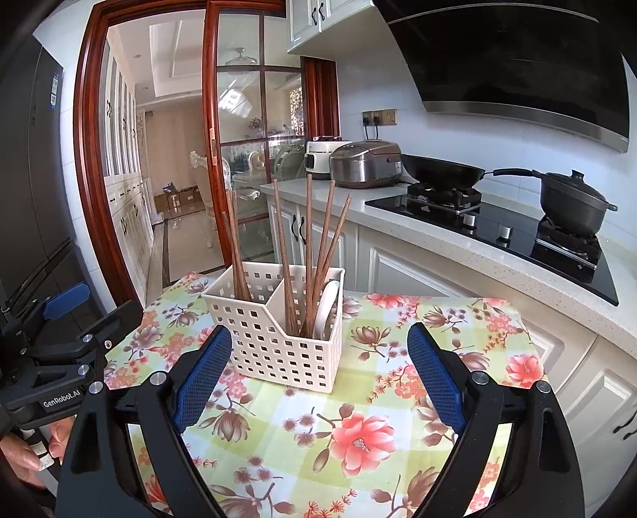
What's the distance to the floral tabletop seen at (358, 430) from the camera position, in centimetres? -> 24.1 centimetres
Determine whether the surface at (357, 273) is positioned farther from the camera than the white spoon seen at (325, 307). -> yep
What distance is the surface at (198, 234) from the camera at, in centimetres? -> 316.5 centimetres
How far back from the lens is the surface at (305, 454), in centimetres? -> 21.6 centimetres
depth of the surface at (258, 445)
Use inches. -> 8.8 inches
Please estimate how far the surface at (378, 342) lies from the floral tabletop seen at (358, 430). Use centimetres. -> 15.8 centimetres
